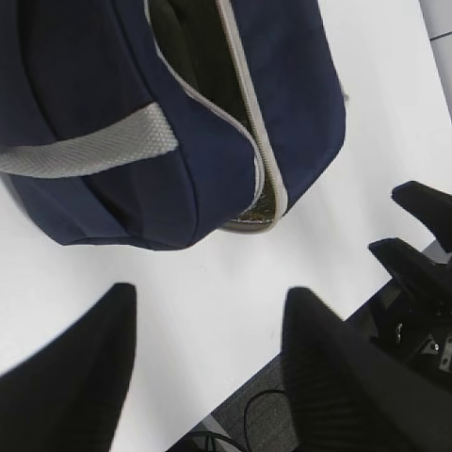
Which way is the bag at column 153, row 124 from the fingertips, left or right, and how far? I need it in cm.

left by 2.3 cm

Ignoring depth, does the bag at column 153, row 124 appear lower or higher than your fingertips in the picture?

higher

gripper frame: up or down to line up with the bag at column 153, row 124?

up

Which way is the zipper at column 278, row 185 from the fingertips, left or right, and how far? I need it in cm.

right by 3.7 cm

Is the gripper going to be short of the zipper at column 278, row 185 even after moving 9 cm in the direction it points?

yes

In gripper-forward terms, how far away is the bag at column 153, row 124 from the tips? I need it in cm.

7.6 cm

